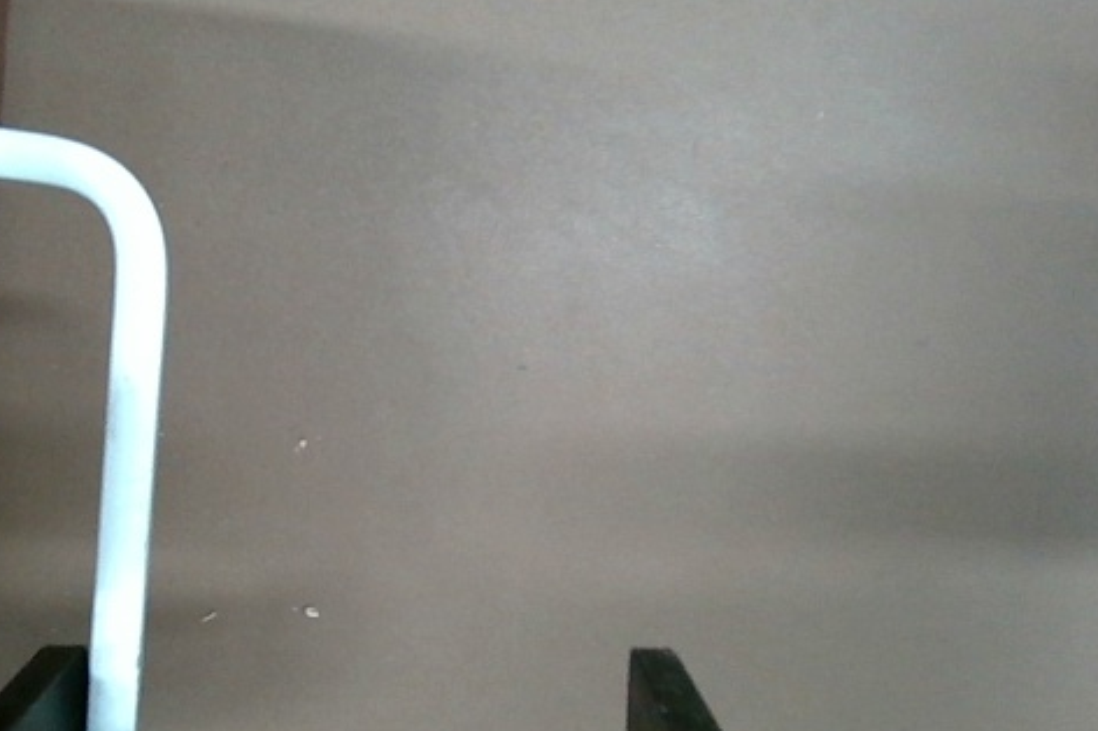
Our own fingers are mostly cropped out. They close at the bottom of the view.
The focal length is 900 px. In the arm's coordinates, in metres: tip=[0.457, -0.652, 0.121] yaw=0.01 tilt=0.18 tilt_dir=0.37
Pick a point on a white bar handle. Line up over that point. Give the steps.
White bar handle: pixel (133, 483)
Spot straight below the gripper: (322, 559)
Gap right in the picture ≈ -0.035 m
Gap up in the picture ≈ 0.048 m
Picture right, in the arm's axes = (cos(yaw), sin(yaw)) = (cos(0.01), sin(0.01)) = (1.000, 0.010)
Picture up, in the arm's axes = (-sin(yaw), cos(yaw)) = (-0.010, 1.000)
Move = gap right × picture right + gap up × picture up = -0.035 × (1.000, 0.010) + 0.048 × (-0.010, 1.000) = (-0.035, 0.048) m
New position = tip + move = (0.457, -0.652) + (-0.035, 0.048) = (0.422, -0.604) m
Length of the move = √((-0.035)² + 0.048²) = 0.059 m
Already lined up (within 0.02 m)? 0.059 ≥ 0.02, so no
